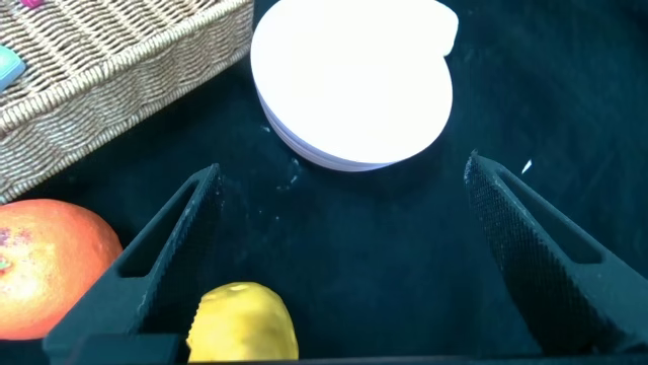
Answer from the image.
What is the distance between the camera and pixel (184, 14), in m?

about 0.291 m

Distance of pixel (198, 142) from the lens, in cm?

about 25.9 cm

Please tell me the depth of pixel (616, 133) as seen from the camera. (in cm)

about 38.3 cm

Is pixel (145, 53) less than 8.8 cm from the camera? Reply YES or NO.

NO

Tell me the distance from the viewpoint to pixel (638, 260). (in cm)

about 32.5 cm

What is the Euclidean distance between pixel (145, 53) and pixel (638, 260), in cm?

about 47.3 cm

